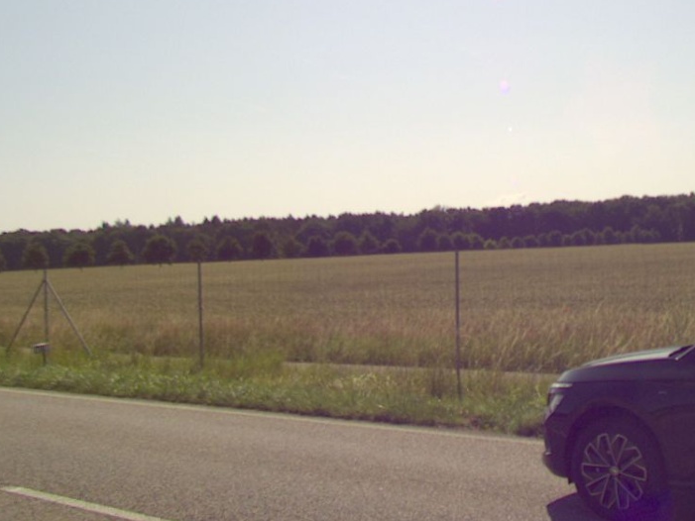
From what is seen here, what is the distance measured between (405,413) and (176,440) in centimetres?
271

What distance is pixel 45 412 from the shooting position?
1523 centimetres

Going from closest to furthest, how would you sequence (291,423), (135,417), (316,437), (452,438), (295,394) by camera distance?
(452,438)
(316,437)
(291,423)
(135,417)
(295,394)

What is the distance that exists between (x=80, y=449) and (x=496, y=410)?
469 centimetres

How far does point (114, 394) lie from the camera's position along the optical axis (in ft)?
50.8

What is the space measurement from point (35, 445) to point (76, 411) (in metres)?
3.55

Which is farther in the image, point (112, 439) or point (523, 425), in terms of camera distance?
point (112, 439)

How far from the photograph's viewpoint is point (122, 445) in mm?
11550

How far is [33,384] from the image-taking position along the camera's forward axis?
18006mm

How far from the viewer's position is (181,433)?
12.2m

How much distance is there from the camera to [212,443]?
1137 centimetres

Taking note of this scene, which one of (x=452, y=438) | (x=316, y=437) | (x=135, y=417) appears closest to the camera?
(x=452, y=438)

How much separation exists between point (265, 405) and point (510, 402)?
3.17 meters

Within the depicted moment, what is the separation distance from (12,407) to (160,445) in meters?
5.90

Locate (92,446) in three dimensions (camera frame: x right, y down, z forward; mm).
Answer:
(-2737, 1986, 11512)

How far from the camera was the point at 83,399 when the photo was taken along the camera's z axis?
1548 cm

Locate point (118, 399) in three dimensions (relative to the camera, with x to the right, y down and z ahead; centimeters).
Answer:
(-322, 196, 1505)

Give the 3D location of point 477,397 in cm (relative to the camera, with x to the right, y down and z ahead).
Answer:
(169, 171, 1266)

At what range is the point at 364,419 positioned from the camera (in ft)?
37.3

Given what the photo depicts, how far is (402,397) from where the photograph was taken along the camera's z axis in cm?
1304

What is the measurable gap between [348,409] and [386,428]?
99cm

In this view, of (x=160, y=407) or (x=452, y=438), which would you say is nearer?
(x=452, y=438)
